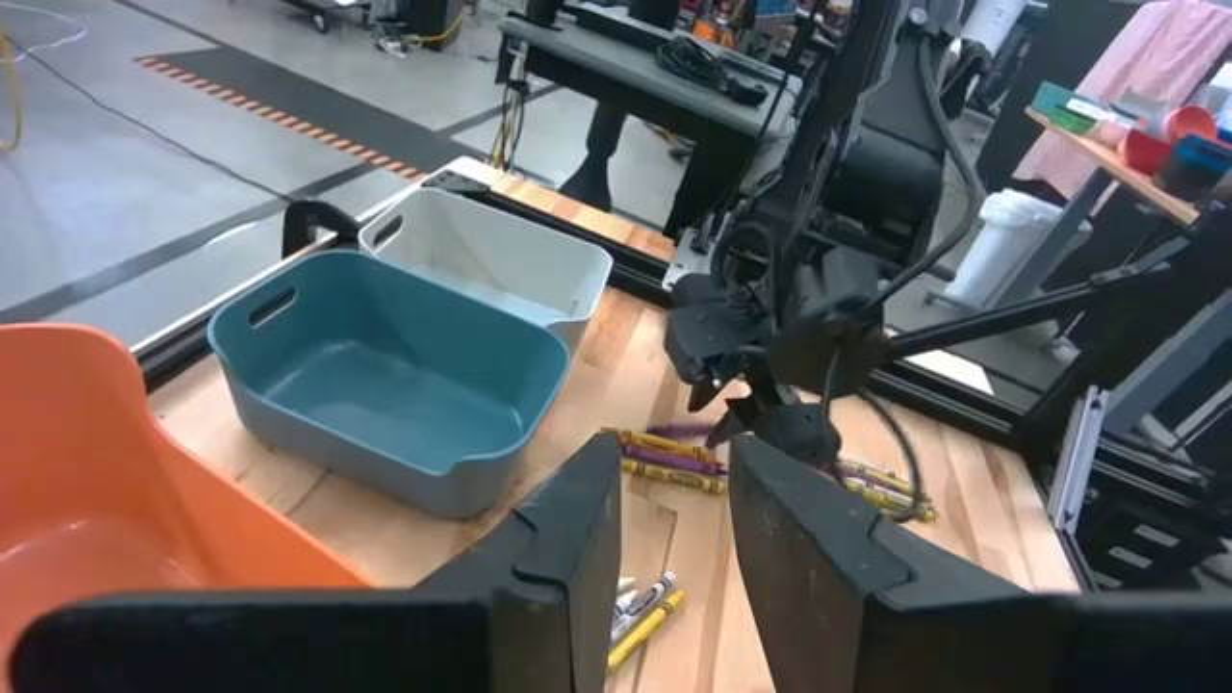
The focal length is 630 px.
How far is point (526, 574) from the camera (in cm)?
6.0
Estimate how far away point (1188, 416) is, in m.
2.576
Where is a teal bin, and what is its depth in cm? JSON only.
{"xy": [395, 382], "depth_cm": 47.8}
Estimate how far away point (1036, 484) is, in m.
0.651
